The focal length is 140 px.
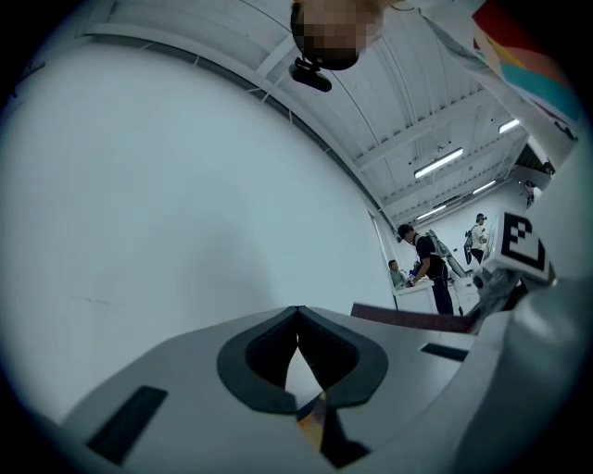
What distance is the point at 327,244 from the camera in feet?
2.61

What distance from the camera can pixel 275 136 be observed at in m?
0.89

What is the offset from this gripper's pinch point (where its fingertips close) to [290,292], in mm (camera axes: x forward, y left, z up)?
(358, 29, -138)

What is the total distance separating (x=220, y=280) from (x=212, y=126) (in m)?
0.68

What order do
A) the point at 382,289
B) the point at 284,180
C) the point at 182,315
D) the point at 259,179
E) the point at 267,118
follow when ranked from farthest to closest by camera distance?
the point at 382,289 > the point at 267,118 > the point at 284,180 > the point at 259,179 > the point at 182,315

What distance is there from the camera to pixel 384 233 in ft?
11.30

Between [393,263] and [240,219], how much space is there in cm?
349.6

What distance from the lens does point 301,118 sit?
1.26 m

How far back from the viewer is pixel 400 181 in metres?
2.75

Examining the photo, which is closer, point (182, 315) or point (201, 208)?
point (182, 315)

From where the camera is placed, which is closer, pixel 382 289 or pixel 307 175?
pixel 307 175

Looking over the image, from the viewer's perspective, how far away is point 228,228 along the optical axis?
1.296ft

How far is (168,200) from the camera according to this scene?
28.5 centimetres

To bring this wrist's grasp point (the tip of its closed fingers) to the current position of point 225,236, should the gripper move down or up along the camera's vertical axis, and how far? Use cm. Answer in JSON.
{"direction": "up", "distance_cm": 5.6}

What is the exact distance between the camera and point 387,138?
5.607 ft

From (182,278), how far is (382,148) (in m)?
2.69

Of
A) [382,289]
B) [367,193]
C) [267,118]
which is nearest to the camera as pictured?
[267,118]

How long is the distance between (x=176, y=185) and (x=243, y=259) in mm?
295

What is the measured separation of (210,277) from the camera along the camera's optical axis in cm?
30.6

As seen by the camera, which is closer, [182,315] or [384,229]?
[182,315]

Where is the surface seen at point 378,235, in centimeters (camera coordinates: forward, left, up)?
(336.6, -214.9, 4.6)

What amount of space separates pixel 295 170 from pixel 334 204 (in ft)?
1.56

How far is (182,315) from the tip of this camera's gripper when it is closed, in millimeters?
296

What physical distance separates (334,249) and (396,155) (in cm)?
253.9

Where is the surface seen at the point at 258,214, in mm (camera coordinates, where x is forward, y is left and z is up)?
(508, 140, 86)

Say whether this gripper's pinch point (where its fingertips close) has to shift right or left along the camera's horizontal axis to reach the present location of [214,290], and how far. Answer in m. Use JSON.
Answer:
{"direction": "left", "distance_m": 0.207}

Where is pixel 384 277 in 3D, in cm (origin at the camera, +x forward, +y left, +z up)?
(157.8, -112.8, -51.1)
